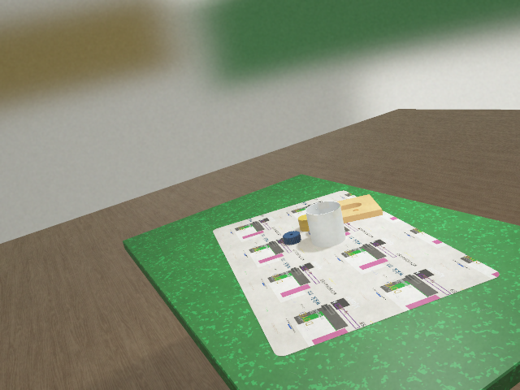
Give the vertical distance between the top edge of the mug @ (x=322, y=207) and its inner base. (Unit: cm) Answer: 7.3 cm
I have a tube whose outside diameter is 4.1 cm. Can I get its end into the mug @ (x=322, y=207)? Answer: Yes
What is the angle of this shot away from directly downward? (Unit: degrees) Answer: 73°
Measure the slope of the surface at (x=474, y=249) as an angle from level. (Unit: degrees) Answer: 0°
